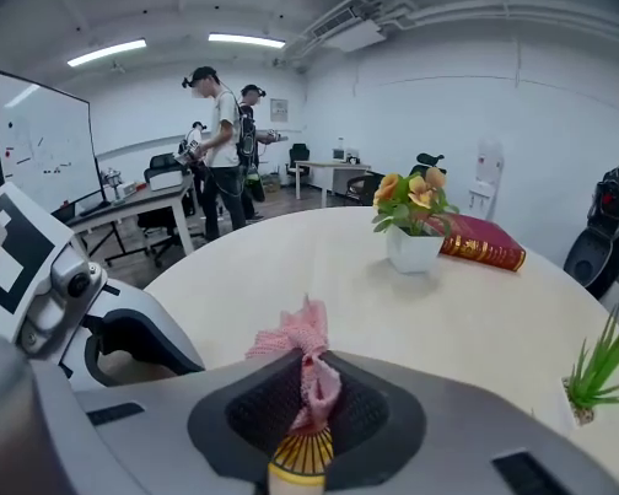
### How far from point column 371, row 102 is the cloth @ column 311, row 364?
It's about 3.89 m.

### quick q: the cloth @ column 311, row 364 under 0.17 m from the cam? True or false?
True

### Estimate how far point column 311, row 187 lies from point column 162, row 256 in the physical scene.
3.78 m

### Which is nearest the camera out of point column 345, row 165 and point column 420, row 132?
Point column 420, row 132, I think.

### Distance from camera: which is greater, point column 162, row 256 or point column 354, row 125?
It's point column 354, row 125.

